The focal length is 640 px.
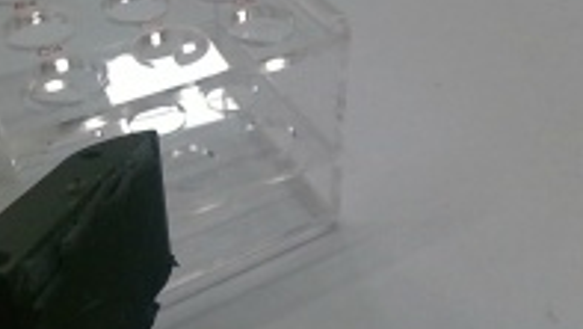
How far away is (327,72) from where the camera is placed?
168 mm

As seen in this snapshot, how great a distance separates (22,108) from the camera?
0.143 metres

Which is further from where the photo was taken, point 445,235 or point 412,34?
point 412,34

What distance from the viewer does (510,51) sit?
0.919 feet

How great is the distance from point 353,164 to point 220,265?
0.202ft

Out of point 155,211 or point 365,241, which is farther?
point 365,241

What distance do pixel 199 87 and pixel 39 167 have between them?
0.038m

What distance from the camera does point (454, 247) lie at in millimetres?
201

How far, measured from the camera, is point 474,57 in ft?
0.907

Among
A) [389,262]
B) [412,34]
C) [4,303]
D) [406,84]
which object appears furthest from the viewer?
[412,34]

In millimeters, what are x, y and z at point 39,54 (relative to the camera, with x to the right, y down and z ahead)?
(-58, -26, 157)

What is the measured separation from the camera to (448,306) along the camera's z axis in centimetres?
18.5

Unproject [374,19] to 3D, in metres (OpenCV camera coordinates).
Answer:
(0.040, -0.068, 0.300)

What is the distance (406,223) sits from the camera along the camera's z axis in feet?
0.684

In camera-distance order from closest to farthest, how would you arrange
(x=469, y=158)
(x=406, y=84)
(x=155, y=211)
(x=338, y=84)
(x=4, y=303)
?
(x=4, y=303) < (x=155, y=211) < (x=338, y=84) < (x=469, y=158) < (x=406, y=84)

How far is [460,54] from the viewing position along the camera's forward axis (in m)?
0.279

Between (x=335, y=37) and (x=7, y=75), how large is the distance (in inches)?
2.98

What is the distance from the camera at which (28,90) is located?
147 mm

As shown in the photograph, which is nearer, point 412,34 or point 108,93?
point 108,93

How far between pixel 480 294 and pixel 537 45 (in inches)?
5.74

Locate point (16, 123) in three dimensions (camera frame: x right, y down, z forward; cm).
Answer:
(-5.6, -0.9, 14.0)

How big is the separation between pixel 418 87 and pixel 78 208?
203mm

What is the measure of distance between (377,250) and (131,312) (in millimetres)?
125
